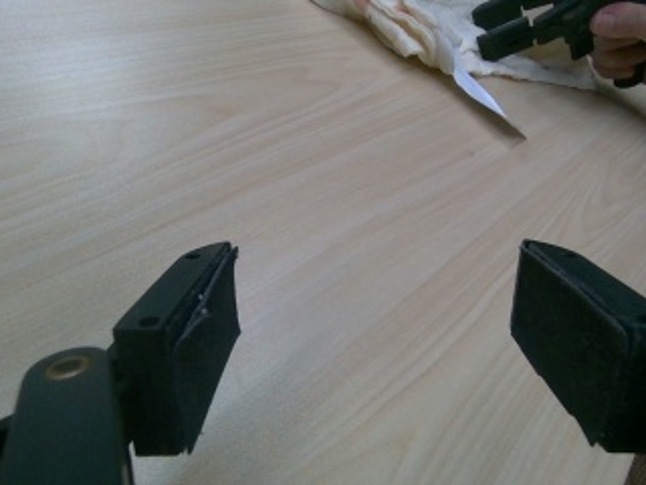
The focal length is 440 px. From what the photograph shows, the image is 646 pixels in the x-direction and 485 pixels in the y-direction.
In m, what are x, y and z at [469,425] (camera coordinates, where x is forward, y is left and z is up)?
(0.167, -0.056, -0.070)

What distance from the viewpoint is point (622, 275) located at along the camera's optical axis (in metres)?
0.245

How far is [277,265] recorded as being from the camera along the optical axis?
0.185 m

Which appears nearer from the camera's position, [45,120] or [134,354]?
[134,354]

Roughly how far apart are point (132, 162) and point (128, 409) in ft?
0.492

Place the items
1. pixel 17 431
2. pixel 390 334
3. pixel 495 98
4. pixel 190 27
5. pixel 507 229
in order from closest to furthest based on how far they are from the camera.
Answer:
1. pixel 17 431
2. pixel 390 334
3. pixel 507 229
4. pixel 190 27
5. pixel 495 98

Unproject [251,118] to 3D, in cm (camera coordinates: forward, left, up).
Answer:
(23.6, 3.8, 6.7)

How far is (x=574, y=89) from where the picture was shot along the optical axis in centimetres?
38.4

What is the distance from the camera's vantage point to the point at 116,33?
24.6cm

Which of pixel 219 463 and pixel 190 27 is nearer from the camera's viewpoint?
pixel 219 463

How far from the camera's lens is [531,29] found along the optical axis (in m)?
0.345

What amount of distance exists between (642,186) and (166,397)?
1.191 ft

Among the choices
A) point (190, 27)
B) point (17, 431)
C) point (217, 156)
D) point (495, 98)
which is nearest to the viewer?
point (17, 431)

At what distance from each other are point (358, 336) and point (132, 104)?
156mm

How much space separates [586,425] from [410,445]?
0.305 feet

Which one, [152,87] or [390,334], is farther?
[152,87]

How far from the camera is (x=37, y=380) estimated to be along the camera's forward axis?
0.064 meters

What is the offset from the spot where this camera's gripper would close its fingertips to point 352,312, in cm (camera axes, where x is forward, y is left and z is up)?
(6.9, 0.0, -2.1)

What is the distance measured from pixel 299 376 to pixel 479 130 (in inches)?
8.60

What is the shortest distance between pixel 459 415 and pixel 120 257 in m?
0.143

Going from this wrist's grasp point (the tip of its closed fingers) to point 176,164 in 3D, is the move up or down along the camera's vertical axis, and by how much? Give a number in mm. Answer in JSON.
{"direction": "up", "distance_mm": 43}

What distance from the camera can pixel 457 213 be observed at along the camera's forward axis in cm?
23.8

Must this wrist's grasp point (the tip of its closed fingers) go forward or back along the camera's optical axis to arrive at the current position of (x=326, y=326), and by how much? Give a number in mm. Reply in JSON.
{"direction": "forward", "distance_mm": 62}

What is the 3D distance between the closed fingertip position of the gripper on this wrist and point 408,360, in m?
0.078

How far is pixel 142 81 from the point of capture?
22.8cm

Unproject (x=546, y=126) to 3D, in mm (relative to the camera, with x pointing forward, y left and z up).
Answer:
(328, -170, 88)

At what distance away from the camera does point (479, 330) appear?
195 millimetres
